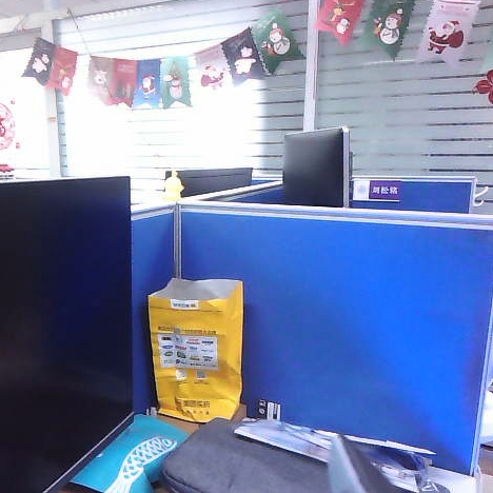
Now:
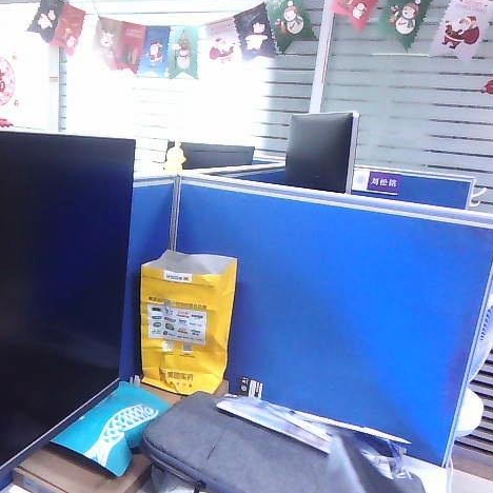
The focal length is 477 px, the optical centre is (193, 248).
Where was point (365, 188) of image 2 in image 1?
[366, 197]
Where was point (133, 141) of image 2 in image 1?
[126, 178]
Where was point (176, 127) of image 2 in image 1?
[174, 155]
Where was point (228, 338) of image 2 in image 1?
[240, 362]
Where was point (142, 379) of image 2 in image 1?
[159, 410]
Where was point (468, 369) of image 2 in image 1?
[485, 372]
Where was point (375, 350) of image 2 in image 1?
[389, 361]
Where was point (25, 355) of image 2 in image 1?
[37, 398]
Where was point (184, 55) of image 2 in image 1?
[176, 85]
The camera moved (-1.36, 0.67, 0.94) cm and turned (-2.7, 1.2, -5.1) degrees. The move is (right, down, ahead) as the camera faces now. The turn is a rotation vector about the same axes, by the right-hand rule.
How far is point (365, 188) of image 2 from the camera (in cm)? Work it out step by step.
Match in image 1: (366, 197)
Lens distortion: small
Corrected for the turn = (366, 197) rotated by (2.7, -1.2, 5.1) degrees = (361, 190)
Shift in x = 361 − 365 = -4 px, too small to triangulate
Estimated depth ≈ 210.5 cm
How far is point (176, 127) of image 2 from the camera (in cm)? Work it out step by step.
Match in image 1: (174, 155)
Lens distortion: small
Corrected for the turn = (174, 155) rotated by (2.7, -1.2, 5.1) degrees = (173, 130)
Shift in x = 173 − 176 = -3 px, too small to triangulate
Estimated depth ≈ 250.1 cm
